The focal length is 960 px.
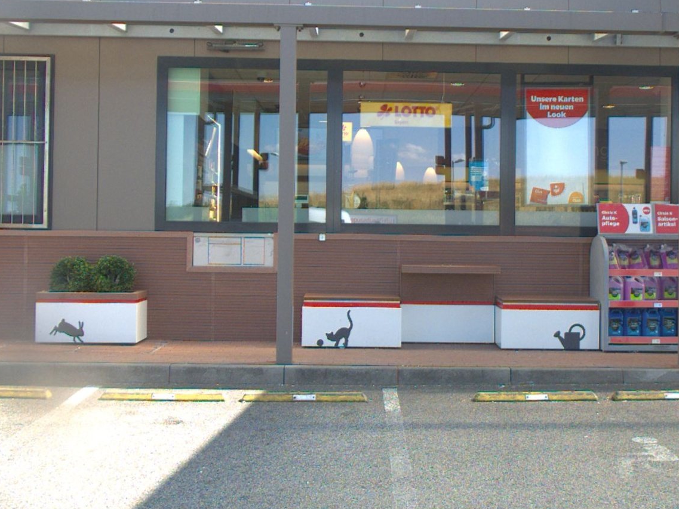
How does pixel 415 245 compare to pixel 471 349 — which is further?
pixel 415 245

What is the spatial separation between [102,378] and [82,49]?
3.58 metres

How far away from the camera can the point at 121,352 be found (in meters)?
9.26

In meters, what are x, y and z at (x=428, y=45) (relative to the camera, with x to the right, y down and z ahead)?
(0.95, -2.13, 10.17)

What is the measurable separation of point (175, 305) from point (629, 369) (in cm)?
465

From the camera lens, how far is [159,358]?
29.3 ft

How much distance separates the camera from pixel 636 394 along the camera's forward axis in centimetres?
773

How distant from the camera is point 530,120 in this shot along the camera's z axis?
1052 cm

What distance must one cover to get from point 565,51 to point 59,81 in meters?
5.35

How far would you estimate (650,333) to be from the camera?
9.64m

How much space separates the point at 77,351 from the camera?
30.7 ft

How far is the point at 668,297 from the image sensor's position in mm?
9913

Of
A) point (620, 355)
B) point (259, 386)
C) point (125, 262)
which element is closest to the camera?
point (259, 386)

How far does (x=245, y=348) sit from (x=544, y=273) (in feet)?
10.5

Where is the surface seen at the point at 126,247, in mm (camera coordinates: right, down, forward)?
(-2219, -67, 10191)

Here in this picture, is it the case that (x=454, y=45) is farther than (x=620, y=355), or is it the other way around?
(x=454, y=45)

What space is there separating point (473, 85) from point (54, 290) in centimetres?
597

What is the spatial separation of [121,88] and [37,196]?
1393mm

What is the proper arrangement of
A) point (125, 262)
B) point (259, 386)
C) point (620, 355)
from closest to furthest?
point (259, 386), point (620, 355), point (125, 262)

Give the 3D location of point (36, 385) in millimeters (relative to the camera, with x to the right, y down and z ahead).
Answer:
(-2564, 1058, 8342)

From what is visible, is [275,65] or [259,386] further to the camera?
[275,65]

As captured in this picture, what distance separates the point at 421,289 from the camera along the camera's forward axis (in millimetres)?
10159

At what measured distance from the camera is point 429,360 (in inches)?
353
